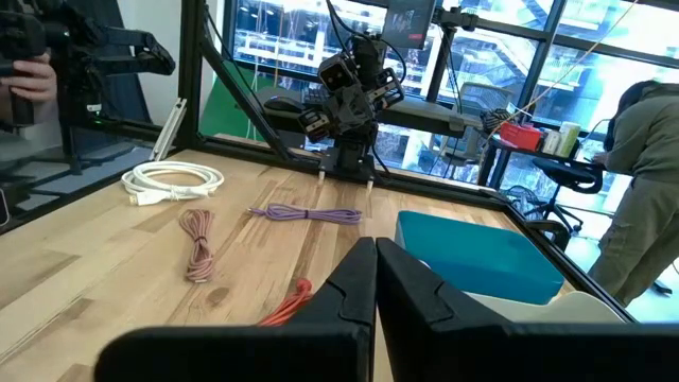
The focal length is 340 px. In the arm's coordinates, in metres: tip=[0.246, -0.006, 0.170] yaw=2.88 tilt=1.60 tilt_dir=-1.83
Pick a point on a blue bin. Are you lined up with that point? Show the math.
Blue bin: pixel (449, 247)
Going straight down, the gripper lands: below the image
Error right in the image ≈ 0.173 m
Error up in the image ≈ 0.349 m
Image right, in the arm's axes = (cos(yaw), sin(yaw)) = (cos(2.88), sin(2.88)) = (-0.966, 0.259)
Image up, in the arm's axes = (-sin(yaw), cos(yaw)) = (-0.259, -0.966)
Move = error right * image right + error up * image up = 0.173 * (-0.966, 0.259) + 0.349 * (-0.259, -0.966) = (-0.258, -0.292) m
Target = tip + move = (0.246, -0.006) + (-0.258, -0.292) = (-0.012, -0.298) m
Length of the move = sqrt((-0.258)^2 + (-0.292)^2) = 0.390 m
Lined up (within 0.02 m)? 0.390 >= 0.02, so no
